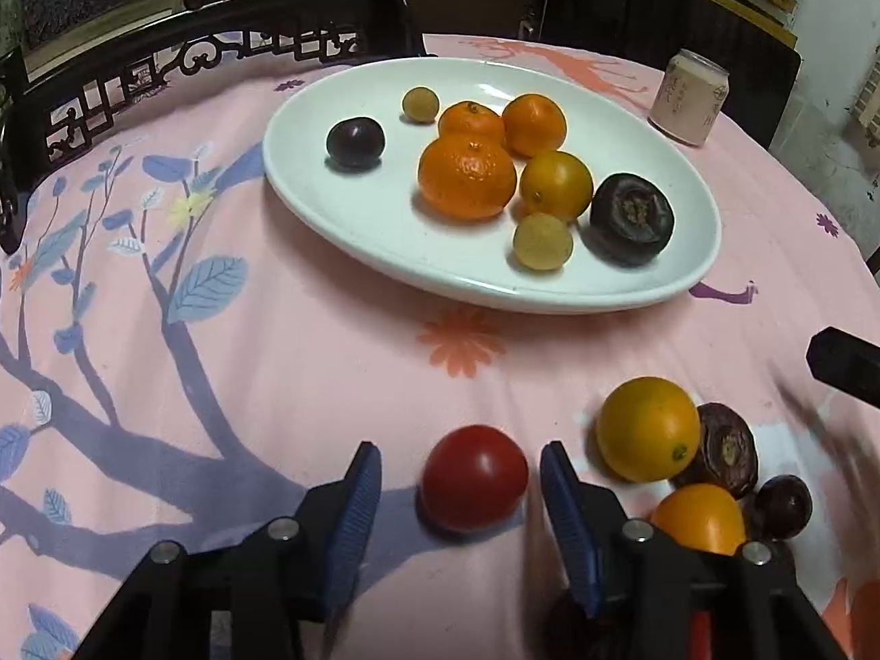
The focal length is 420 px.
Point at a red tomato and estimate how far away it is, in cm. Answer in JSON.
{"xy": [476, 475], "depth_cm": 10.5}
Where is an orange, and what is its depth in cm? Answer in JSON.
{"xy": [464, 175], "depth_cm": 16.9}
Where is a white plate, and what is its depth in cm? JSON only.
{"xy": [366, 212], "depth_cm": 18.5}
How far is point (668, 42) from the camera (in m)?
1.436
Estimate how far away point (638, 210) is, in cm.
17.8
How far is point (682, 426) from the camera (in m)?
0.116
